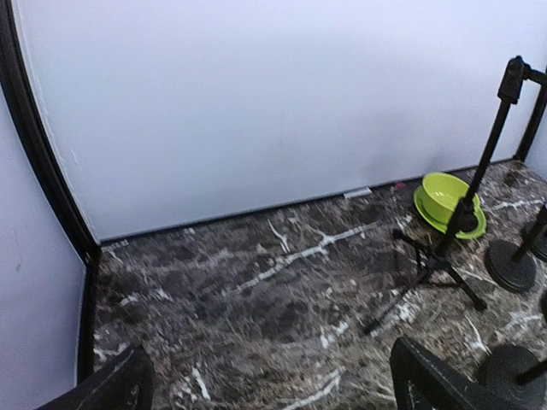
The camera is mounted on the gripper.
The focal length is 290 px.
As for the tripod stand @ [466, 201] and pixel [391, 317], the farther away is pixel [391, 317].
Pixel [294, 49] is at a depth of 362 millimeters.
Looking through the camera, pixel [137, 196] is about 431 millimeters away.
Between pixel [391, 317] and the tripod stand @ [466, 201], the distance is 173 millimeters.
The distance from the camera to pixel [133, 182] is 415 millimeters.
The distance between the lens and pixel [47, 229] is 338 millimeters.
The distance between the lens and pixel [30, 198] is 304 millimeters.
